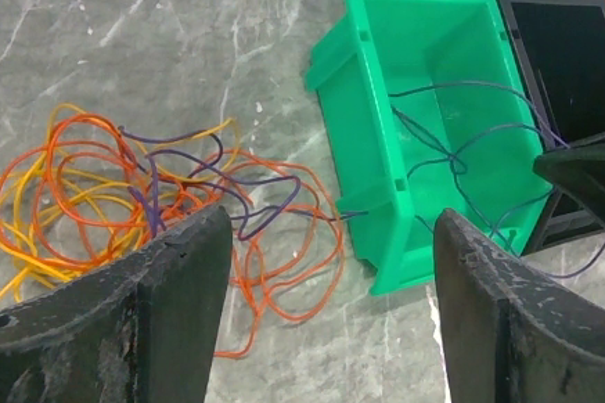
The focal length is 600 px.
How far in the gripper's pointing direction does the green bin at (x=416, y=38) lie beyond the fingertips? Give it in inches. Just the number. 9.9
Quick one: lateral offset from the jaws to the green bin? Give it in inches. 1.8 right
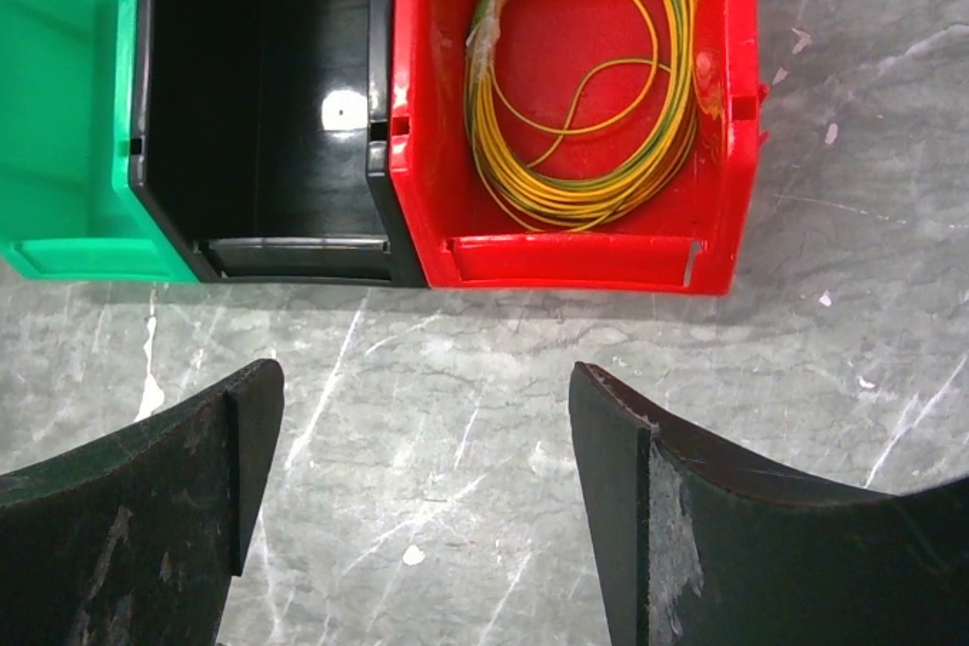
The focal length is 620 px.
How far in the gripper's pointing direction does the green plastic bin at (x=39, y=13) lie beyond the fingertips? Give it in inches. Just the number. 9.9
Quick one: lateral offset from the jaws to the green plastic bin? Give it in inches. 8.6 left
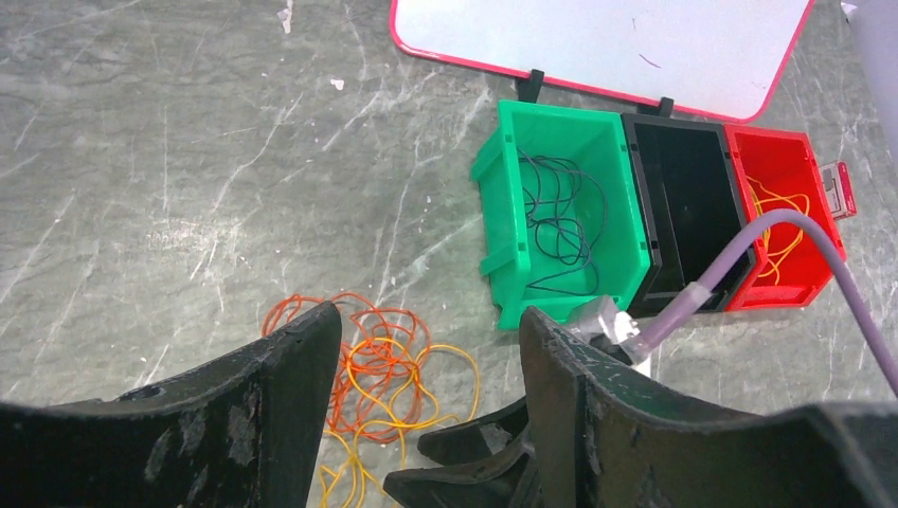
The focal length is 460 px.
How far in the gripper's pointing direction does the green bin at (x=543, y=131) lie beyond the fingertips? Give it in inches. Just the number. 10.3
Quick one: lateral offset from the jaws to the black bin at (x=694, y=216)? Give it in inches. 10.1 right
